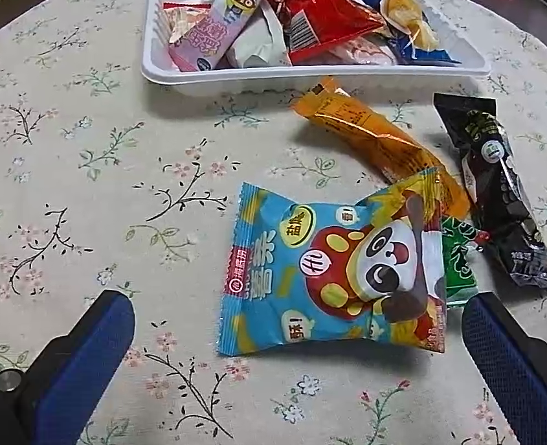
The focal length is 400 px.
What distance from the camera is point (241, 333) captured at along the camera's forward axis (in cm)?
18.5

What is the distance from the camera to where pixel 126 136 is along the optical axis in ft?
0.859

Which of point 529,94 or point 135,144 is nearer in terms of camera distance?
point 135,144

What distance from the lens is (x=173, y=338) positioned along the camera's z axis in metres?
0.188

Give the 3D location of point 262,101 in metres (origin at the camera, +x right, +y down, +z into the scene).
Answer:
(-0.009, -0.091, 0.293)

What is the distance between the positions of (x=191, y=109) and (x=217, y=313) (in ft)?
0.515

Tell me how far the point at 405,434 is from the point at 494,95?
322 mm

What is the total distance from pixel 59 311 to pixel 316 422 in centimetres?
14.1

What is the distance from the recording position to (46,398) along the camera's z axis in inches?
2.66

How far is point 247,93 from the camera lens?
296 mm

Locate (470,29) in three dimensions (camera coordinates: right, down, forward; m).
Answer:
(0.249, -0.240, 0.418)

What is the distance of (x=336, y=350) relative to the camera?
190 mm

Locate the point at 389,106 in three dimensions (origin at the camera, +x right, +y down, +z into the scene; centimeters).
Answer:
(9.4, -9.3, 30.5)

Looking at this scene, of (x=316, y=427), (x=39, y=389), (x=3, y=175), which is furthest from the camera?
(x=3, y=175)

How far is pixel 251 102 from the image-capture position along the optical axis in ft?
0.954

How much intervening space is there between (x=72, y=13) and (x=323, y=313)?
0.416 m

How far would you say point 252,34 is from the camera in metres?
0.290

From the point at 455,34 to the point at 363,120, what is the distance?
203mm

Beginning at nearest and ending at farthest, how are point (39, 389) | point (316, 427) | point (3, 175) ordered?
point (39, 389)
point (316, 427)
point (3, 175)

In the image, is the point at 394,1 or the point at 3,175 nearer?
the point at 3,175

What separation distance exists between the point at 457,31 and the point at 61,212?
39.0cm

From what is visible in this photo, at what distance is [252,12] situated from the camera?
290mm

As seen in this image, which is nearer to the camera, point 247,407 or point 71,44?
point 247,407
